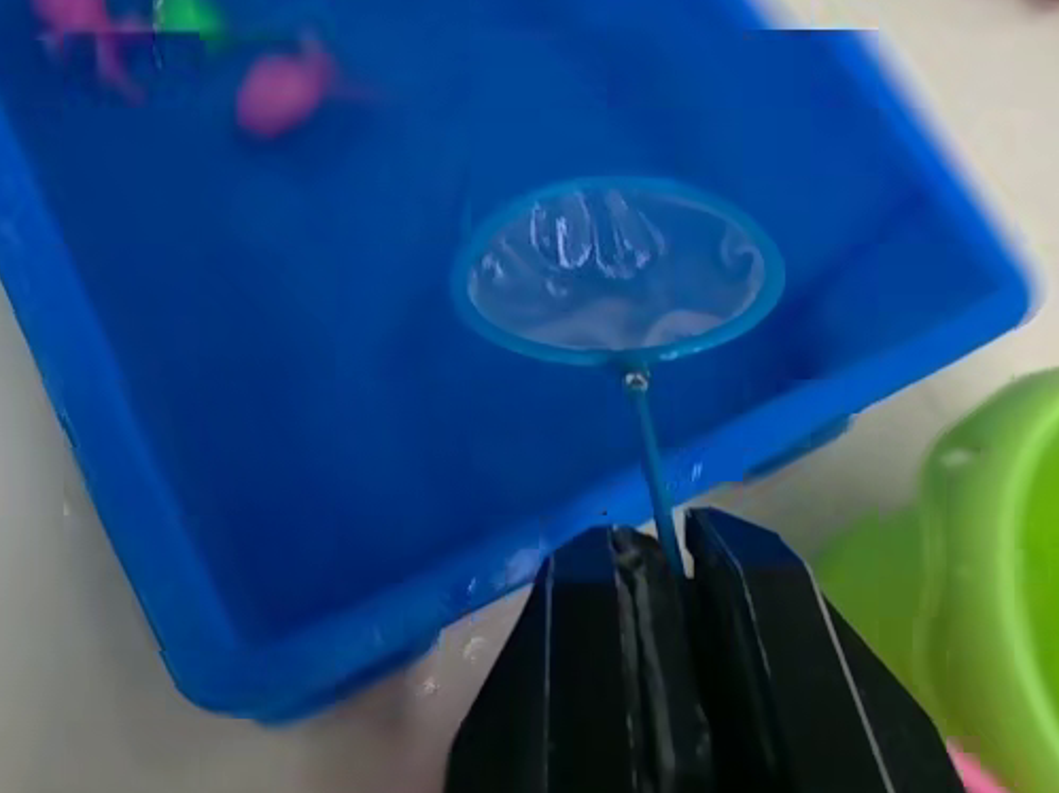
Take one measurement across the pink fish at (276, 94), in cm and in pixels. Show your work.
Physical size ≈ 3.4 cm
Edge pixels: (236, 112), (337, 68)
Apparent size = √((337 − 236)² + (112 − 68)²) = 110 px
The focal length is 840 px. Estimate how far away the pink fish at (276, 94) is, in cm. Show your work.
Distance from the camera = focal length × physical size ÷ apparent size = 840 × 3.4 ÷ 110 = 26.0 cm
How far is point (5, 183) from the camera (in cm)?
15.9
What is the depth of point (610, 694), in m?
0.062
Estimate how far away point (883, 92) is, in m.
0.222
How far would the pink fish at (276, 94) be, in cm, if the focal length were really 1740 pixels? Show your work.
Distance from the camera = focal length × physical size ÷ apparent size = 1740 × 3.4 ÷ 110 = 53.8 cm
